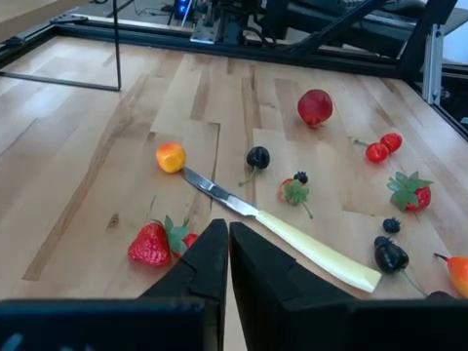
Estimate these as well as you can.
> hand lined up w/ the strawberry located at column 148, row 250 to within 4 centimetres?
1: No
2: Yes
1: No
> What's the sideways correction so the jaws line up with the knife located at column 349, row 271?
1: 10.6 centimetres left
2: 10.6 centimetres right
2: 10.6 centimetres right
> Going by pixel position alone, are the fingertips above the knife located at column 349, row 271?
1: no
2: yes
2: yes
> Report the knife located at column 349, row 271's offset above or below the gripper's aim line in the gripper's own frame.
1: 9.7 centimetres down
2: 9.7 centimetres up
1: 9.7 centimetres down
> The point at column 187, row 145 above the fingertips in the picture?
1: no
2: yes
2: yes
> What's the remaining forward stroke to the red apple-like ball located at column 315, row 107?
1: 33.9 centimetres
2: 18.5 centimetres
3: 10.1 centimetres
1: 33.9 centimetres
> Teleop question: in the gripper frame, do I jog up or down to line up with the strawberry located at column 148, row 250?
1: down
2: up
1: down
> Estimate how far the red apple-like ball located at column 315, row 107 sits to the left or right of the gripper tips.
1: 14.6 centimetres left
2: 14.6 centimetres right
2: 14.6 centimetres right
